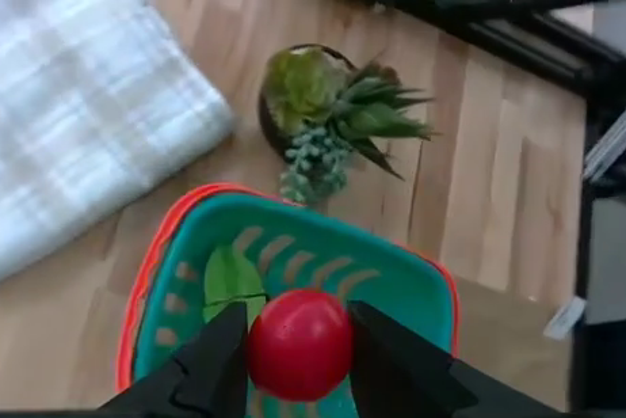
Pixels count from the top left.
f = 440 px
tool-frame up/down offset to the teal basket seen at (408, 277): 3.4 in down
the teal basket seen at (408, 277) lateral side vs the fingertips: right
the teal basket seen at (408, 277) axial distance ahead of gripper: 8.9 in
